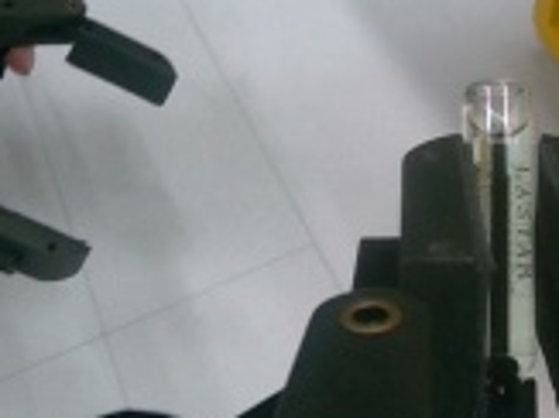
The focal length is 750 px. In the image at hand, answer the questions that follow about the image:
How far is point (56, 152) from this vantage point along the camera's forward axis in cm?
38.5

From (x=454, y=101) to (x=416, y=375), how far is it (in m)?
0.33

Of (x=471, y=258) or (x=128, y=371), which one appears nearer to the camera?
(x=471, y=258)

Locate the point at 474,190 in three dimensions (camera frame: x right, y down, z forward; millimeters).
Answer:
(23, -2, 85)

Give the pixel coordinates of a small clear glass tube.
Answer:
[498,224]

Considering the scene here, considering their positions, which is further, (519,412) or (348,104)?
(348,104)

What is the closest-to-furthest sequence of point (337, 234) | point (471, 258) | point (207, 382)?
point (471, 258) → point (207, 382) → point (337, 234)

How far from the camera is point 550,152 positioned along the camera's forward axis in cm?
9.2

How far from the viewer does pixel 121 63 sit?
31.3 cm

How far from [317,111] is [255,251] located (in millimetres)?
85

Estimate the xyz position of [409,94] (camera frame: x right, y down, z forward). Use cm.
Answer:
(6.7, -5.9, 37.9)

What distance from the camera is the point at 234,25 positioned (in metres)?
0.42

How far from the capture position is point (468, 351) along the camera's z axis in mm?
75

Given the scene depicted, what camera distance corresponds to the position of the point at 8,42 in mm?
309

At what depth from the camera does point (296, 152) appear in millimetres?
366

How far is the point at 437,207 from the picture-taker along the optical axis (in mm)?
83

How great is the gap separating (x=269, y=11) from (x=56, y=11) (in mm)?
152

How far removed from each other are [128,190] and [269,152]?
0.217 ft
